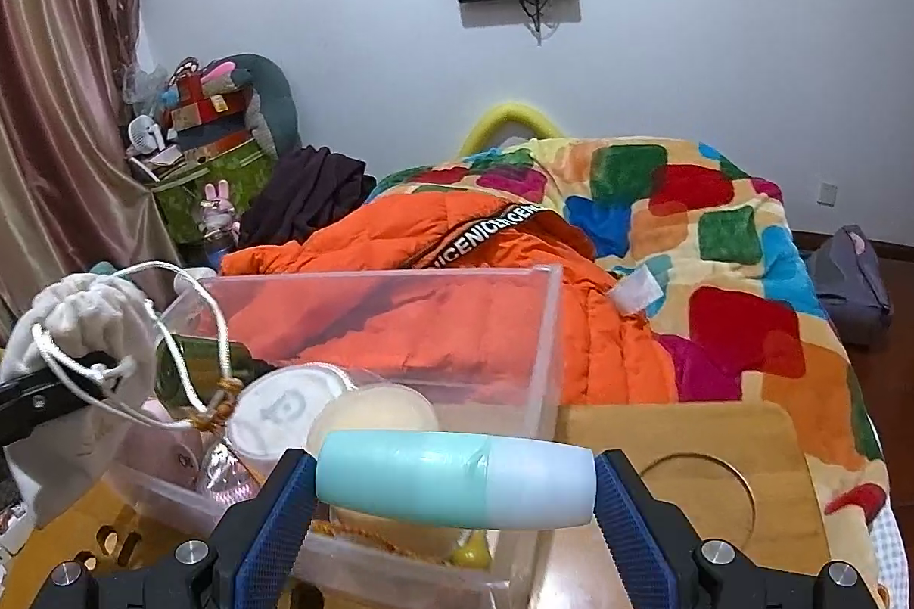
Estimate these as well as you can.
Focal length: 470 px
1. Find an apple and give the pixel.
no apple in view
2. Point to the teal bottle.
(454, 480)
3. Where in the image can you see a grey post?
not in view
